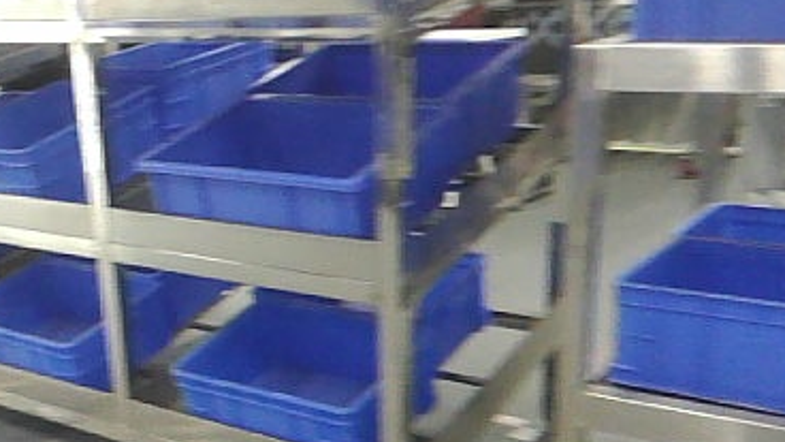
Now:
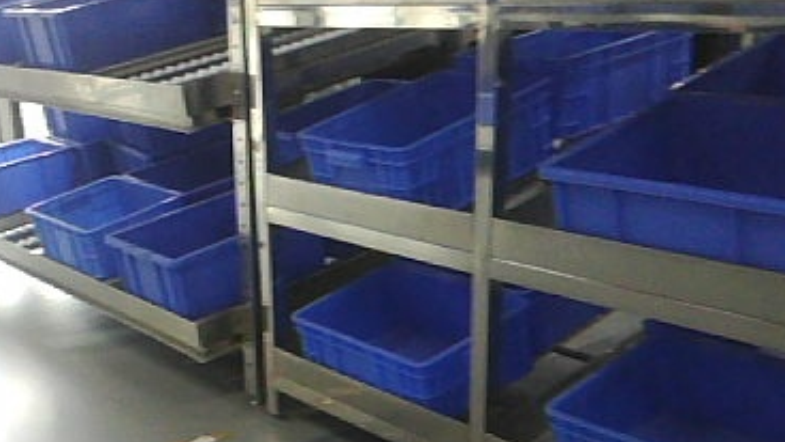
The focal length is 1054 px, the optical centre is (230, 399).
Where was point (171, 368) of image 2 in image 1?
out of view
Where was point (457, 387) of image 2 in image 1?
[103, 362]
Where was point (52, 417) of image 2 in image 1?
out of view
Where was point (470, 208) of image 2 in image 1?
[87, 200]
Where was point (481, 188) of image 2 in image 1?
[94, 182]
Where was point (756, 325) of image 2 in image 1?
[313, 279]
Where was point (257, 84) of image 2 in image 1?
out of view
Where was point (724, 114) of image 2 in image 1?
[282, 110]
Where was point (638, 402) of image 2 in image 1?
[250, 358]
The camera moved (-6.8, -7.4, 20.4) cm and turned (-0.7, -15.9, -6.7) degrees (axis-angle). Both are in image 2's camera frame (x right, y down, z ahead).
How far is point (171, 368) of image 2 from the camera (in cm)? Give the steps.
In image 1: out of view, so can't triangulate
Depth by eye ≈ 275.9 cm
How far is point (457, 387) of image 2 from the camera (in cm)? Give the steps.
In image 1: (103, 362)
Lens distortion: small
With the camera's turn undone = (103, 362) rotated by (0.7, 15.9, 6.7) degrees = (403, 351)
Disparity in x = 403 − 457 = -54 px
Pixels from centre = 403 − 230 = 173 px
Depth = (focal length × move right − pixels from centre × move ahead) / disparity = (1054 × (-6.8) − 173 × 20.4) / (-54) = (-7167.2 − 3529.2) / (-54) = -10696.4 / (-54) = 198.1 cm
